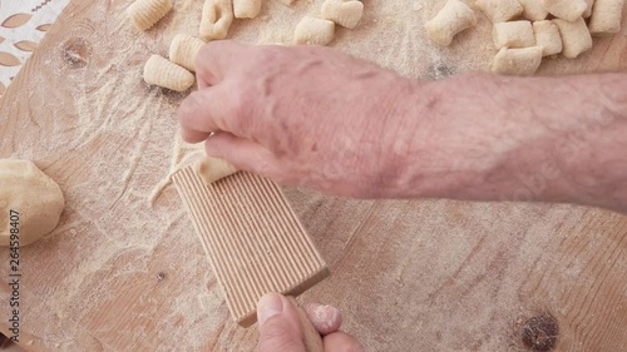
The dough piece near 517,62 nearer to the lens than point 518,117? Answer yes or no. no
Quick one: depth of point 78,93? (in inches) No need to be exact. It's about 20 in away.
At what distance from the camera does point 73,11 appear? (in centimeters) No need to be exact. Roughly 53 cm from the viewpoint.
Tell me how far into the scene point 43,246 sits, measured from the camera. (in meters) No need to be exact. About 0.48 m from the camera.
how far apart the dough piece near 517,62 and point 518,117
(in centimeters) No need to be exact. approx 15 cm
